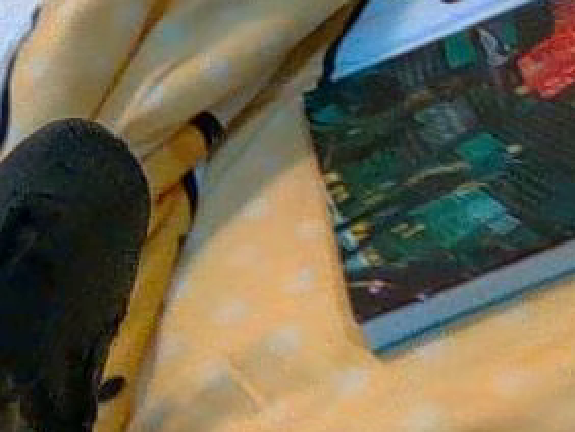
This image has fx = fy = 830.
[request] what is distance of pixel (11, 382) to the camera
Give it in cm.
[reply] about 6.9 centimetres
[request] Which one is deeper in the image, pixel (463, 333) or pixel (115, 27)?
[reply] pixel (115, 27)
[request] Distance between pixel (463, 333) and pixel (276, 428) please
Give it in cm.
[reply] about 6.6 centimetres
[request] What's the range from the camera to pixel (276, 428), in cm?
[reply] about 27.0 centimetres
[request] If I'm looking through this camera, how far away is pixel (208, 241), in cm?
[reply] about 33.1 centimetres
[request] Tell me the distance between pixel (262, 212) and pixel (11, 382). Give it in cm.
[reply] about 26.2 centimetres
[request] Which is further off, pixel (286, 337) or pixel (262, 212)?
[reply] pixel (262, 212)
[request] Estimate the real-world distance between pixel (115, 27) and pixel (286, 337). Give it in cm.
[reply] about 13.2 centimetres
